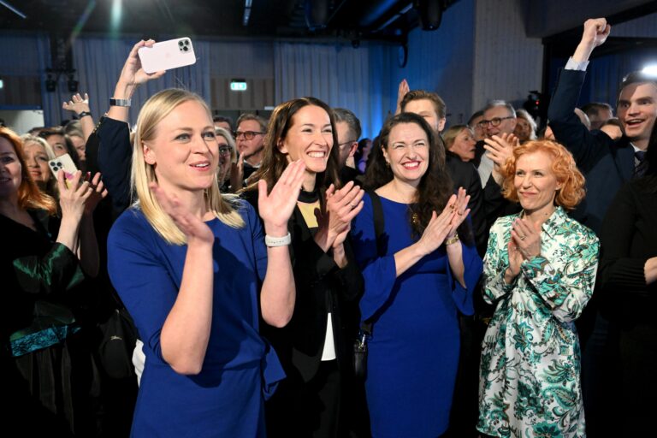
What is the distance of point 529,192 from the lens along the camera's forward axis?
217 cm

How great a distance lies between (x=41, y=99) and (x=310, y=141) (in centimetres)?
1024

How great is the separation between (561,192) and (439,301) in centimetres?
77

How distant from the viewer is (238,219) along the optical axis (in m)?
1.39

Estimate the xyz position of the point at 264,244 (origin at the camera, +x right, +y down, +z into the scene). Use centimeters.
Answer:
(-19, 7, 142)

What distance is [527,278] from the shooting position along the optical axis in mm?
2078

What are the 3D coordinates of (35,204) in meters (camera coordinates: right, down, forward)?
(-1.30, -0.06, 2.12)

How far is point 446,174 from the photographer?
2.21 metres

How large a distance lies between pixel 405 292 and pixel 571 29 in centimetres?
594

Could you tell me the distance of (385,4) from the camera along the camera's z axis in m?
8.02

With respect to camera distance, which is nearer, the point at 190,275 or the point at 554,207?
the point at 190,275

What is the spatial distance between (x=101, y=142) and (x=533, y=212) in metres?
1.99

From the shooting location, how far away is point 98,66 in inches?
401

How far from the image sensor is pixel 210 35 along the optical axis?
33.8 feet

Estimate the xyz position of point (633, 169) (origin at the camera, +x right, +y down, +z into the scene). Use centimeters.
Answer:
(154, -25, 242)

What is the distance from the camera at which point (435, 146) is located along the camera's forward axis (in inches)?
86.3

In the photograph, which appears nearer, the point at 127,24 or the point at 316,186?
the point at 316,186

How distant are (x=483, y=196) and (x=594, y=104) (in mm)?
2309

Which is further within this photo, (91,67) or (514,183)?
(91,67)

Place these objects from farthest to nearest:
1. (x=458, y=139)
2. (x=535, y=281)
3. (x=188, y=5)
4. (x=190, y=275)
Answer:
1. (x=188, y=5)
2. (x=458, y=139)
3. (x=535, y=281)
4. (x=190, y=275)

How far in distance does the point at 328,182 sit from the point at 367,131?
9.43 meters

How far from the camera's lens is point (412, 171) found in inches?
81.2

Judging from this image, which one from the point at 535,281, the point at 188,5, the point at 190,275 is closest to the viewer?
the point at 190,275
